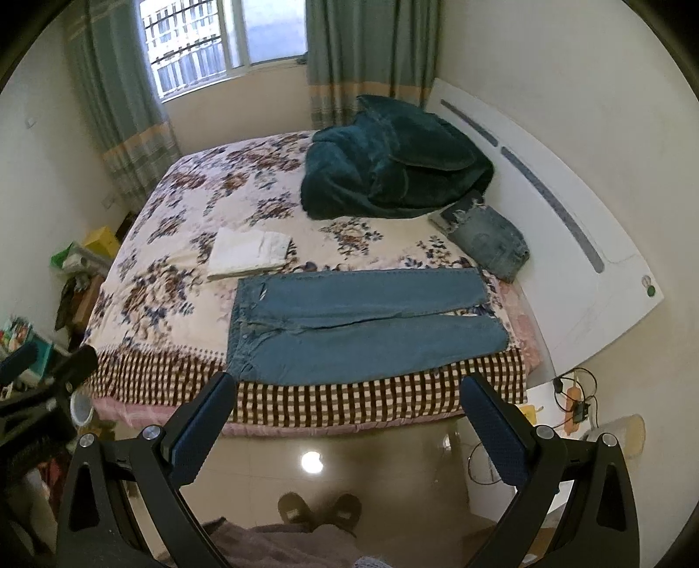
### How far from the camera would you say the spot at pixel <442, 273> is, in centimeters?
approx. 100.8 cm

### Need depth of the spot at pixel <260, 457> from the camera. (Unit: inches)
approx. 43.0 in

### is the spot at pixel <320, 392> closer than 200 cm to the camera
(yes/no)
yes

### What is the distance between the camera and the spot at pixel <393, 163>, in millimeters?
approx. 1063 mm

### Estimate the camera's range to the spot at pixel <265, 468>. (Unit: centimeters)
approx. 106.2 cm

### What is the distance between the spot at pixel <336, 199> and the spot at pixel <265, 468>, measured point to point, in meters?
approx. 1.292 m

